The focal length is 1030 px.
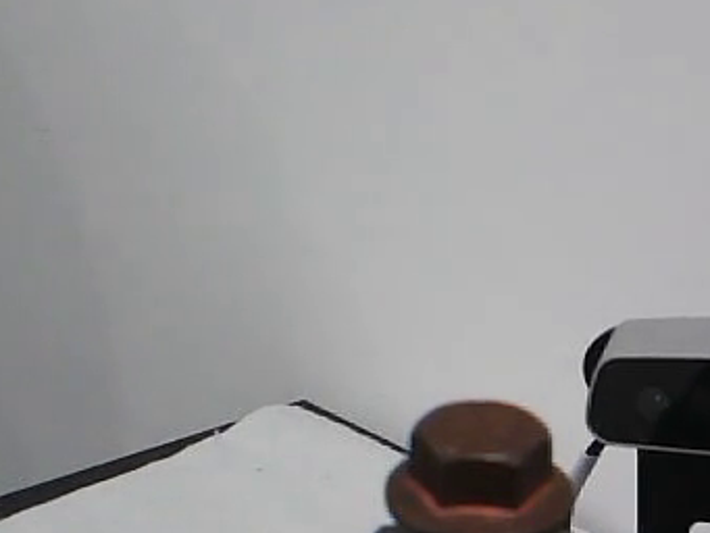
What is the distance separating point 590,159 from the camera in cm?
73.2

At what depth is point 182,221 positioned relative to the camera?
0.96 meters

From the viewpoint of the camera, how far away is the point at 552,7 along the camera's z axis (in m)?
0.73

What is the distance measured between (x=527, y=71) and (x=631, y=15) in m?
0.09

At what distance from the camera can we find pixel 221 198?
0.93m

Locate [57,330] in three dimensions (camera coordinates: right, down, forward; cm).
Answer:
(-30.0, 6.6, 108.2)

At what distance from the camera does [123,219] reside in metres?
1.01

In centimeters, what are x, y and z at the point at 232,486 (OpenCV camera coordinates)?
(-8.7, 15.7, 73.9)

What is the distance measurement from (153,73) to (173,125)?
50mm

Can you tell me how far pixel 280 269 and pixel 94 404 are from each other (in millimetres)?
287

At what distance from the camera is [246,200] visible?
917 millimetres

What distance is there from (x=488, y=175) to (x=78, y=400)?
527 millimetres

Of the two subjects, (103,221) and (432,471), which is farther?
(103,221)

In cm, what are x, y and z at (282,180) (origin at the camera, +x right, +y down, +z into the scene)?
(-6.1, -7.3, 89.1)

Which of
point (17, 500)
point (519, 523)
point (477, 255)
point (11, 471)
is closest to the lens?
point (519, 523)

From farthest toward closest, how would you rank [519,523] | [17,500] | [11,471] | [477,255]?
[11,471] → [477,255] → [17,500] → [519,523]

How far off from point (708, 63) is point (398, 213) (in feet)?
0.88

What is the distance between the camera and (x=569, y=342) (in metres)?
0.76

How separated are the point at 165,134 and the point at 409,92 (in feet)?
0.85

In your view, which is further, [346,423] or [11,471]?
[11,471]

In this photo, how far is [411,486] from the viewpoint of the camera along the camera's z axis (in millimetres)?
108

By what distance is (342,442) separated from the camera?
2.809 feet
